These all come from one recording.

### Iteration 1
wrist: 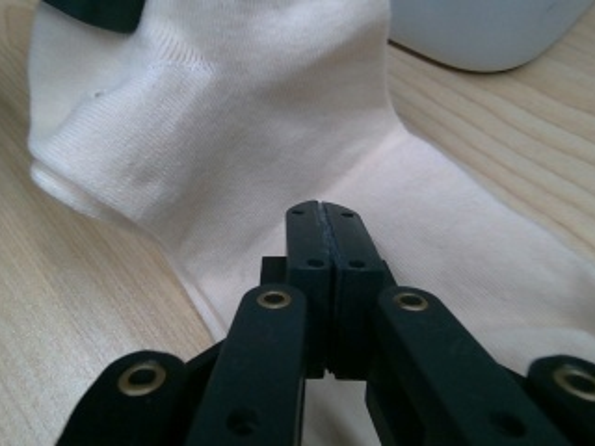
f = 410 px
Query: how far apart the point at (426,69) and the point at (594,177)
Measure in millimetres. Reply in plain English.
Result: Straight line: 68 mm.
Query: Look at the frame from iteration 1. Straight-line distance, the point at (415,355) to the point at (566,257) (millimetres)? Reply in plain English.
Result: Straight line: 61 mm.

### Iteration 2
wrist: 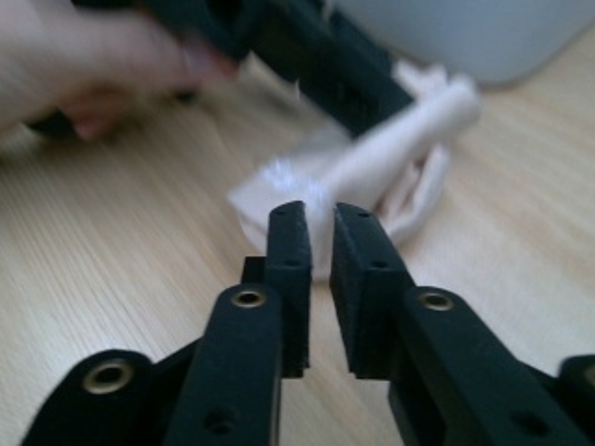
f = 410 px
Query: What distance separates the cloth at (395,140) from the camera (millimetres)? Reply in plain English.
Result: Roughly 123 mm.
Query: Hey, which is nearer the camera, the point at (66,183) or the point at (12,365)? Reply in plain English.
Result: Going with the point at (12,365).
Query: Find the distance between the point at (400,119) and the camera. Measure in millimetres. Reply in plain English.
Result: Depth: 129 mm.
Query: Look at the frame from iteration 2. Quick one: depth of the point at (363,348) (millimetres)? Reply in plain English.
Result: About 74 mm.
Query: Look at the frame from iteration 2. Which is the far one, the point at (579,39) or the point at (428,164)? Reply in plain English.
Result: I'd go with the point at (579,39).
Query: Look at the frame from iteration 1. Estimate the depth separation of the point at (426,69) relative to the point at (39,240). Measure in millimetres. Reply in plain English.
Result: Just about 28 mm.
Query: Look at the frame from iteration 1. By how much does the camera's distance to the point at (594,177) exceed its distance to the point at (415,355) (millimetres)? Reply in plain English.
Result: Close to 71 mm.
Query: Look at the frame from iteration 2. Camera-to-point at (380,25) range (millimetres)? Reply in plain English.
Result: About 202 mm from the camera.
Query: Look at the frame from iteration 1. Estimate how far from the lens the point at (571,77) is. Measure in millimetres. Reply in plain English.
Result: I'd say 150 mm.
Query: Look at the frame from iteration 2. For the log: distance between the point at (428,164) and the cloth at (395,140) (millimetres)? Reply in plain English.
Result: approx 24 mm
